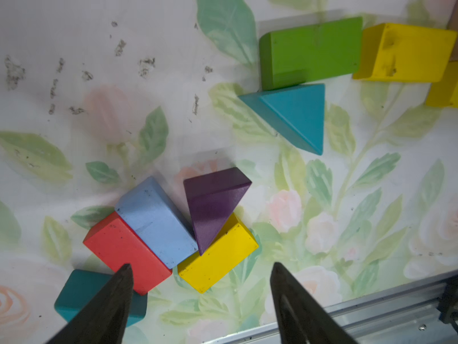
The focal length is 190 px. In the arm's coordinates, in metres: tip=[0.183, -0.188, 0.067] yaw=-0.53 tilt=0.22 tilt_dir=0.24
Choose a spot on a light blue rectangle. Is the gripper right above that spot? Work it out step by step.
Light blue rectangle: at (146, 208)
Spot straight below the gripper: (197, 236)
Gap right in the image ≈ -0.031 m
Gap up in the image ≈ 0.015 m
Image right, in the arm's axes = (cos(yaw), sin(yaw)) = (cos(-0.53), sin(-0.53)) = (0.863, -0.506)
Image up, in the arm's axes = (-sin(yaw), cos(yaw)) = (0.506, 0.863)
Move = gap right × image right + gap up × image up = -0.031 × (0.863, -0.506) + 0.015 × (0.506, 0.863) = (-0.019, 0.029) m
Target = tip + move = (0.183, -0.188) + (-0.019, 0.029) = (0.164, -0.159) m
Distance to move = √((-0.019)² + 0.029²) = 0.035 m
Lined up (within 0.02 m)? 0.035 ≥ 0.02, so no
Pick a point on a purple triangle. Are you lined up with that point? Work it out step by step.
Purple triangle: at (214, 191)
Spot straight below the gripper: (197, 236)
Gap right in the image ≈ 0.012 m
Gap up in the image ≈ 0.027 m
Image right, in the arm's axes = (cos(yaw), sin(yaw)) = (cos(-0.53), sin(-0.53)) = (0.863, -0.506)
Image up, in the arm's axes = (-sin(yaw), cos(yaw)) = (0.506, 0.863)
Move = gap right × image right + gap up × image up = 0.012 × (0.863, -0.506) + 0.027 × (0.506, 0.863) = (0.024, 0.017) m
Target = tip + move = (0.183, -0.188) + (0.024, 0.017) = (0.207, -0.171) m
Distance to move = √(0.024² + 0.017²) = 0.029 m
Lined up (within 0.02 m)? 0.029 ≥ 0.02, so no
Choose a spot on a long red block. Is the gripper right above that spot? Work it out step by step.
Long red block: at (111, 239)
Spot straight below the gripper: (197, 236)
Gap right in the image ≈ -0.055 m
Gap up in the image ≈ -0.005 m
Image right, in the arm's axes = (cos(yaw), sin(yaw)) = (cos(-0.53), sin(-0.53)) = (0.863, -0.506)
Image up, in the arm's axes = (-sin(yaw), cos(yaw)) = (0.506, 0.863)
Move = gap right × image right + gap up × image up = -0.055 × (0.863, -0.506) + (-0.005) × (0.506, 0.863) = (-0.050, 0.024) m
Target = tip + move = (0.183, -0.188) + (-0.050, 0.024) = (0.133, -0.164) m
Distance to move = √((-0.050)² + 0.024²) = 0.055 m
Lined up (within 0.02 m)? 0.055 ≥ 0.02, so no
